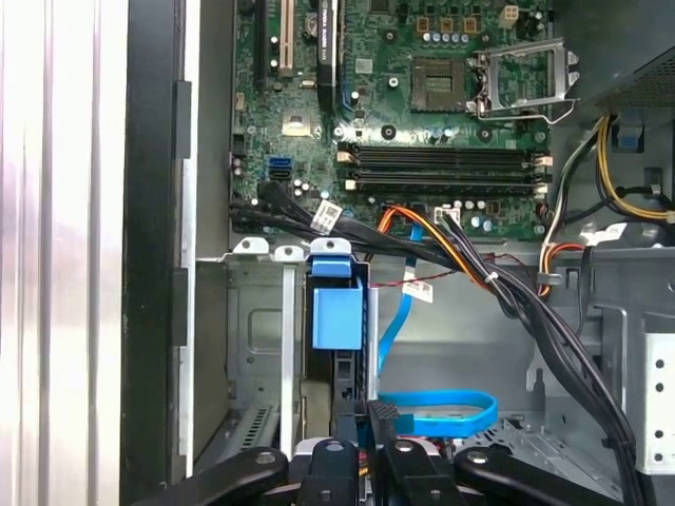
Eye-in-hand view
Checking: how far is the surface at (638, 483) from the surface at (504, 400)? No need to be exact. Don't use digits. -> one hundred forty-three millimetres
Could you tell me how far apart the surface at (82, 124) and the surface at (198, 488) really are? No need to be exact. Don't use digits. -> three hundred forty-one millimetres
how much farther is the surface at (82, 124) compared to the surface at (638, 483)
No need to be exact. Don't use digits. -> one hundred forty-one millimetres
